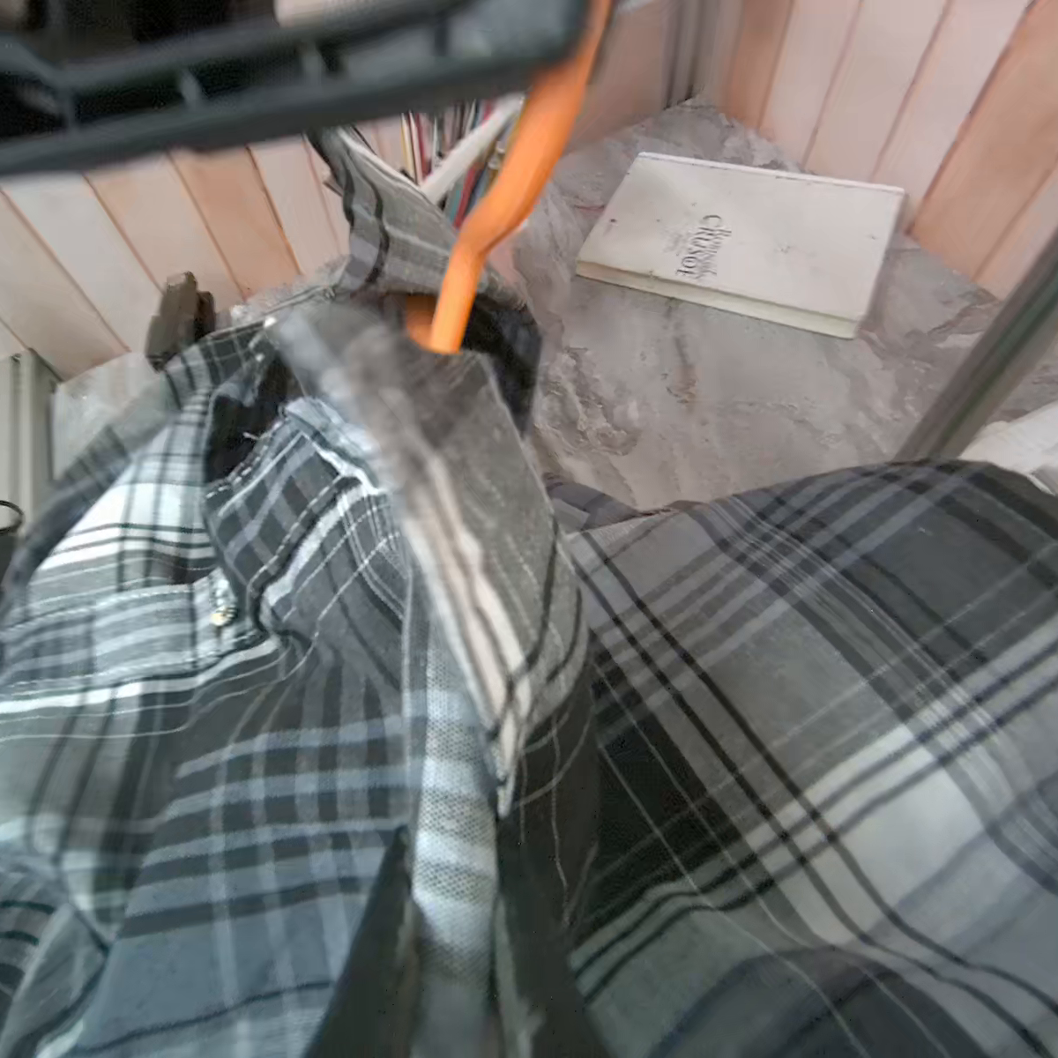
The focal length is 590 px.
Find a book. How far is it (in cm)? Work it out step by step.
Position in the image: (744, 242)
Edges: (608, 201), (882, 266)
Size in the image = √((882 - 608)² + (266 - 201)²) = 282 px
Physical size ≈ 22.6 cm
Depth = focal length × physical size / size in the image = 590 × 22.6 / 282 = 47.3 cm
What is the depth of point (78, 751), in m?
0.154
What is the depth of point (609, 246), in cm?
51.3
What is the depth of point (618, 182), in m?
0.572
